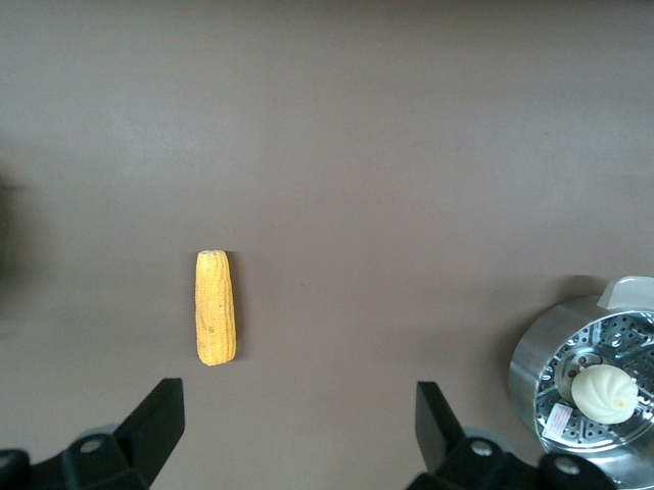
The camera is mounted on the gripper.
Query: From this vantage point, how far off is the point at (x=161, y=139)?
Result: Roughly 531 millimetres.
Query: Tell me how far into the scene the point at (x=432, y=37) sits, measured from the camera.
Result: Depth: 507 millimetres.
Query: Would you say the point at (x=383, y=239) sits under 300 millimetres away from the camera? (Y/N)
Result: N
